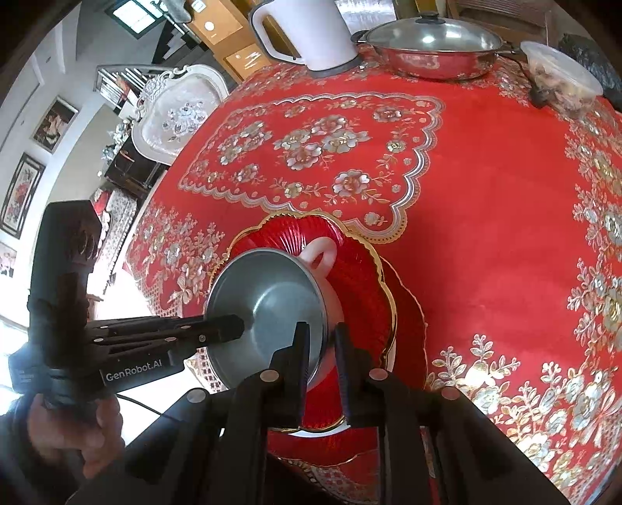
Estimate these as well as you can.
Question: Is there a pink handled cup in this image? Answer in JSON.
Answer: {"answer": true}

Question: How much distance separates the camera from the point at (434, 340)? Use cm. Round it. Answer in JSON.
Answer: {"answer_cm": 19}

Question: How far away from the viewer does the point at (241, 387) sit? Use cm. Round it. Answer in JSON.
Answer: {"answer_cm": 7}

